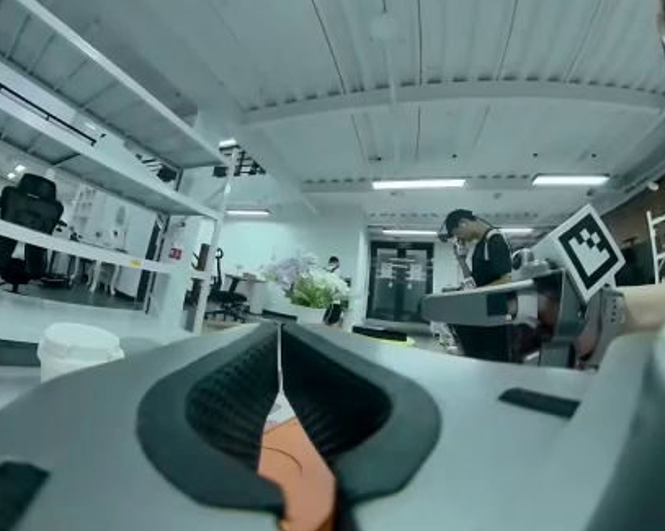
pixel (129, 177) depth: 0.9 m.
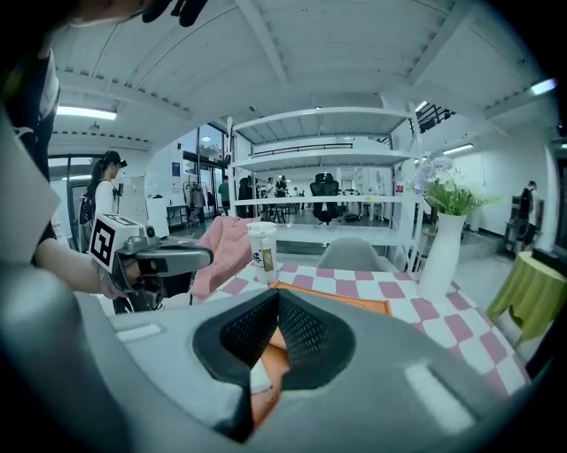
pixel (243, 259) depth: 1.0 m.
